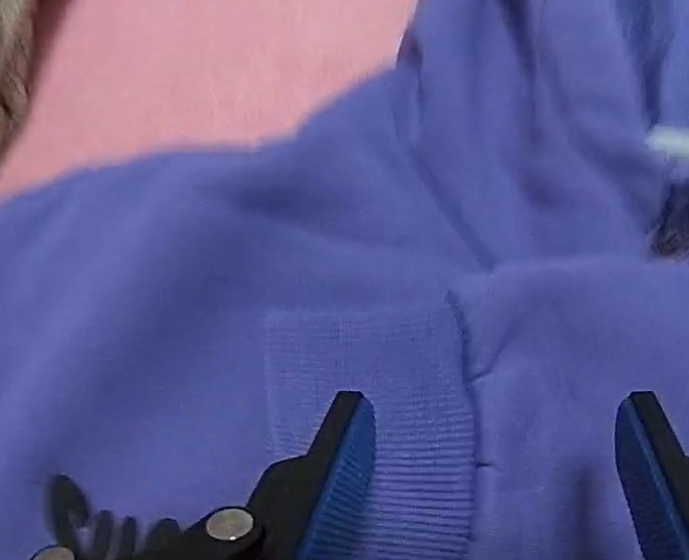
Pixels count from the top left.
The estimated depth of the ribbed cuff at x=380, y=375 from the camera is 15 cm.
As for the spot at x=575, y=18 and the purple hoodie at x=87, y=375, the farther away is the spot at x=575, y=18.
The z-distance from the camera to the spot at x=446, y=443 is 15 cm.
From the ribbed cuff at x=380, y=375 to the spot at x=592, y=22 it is 13 cm.
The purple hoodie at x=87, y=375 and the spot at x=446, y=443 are 9 cm apart.
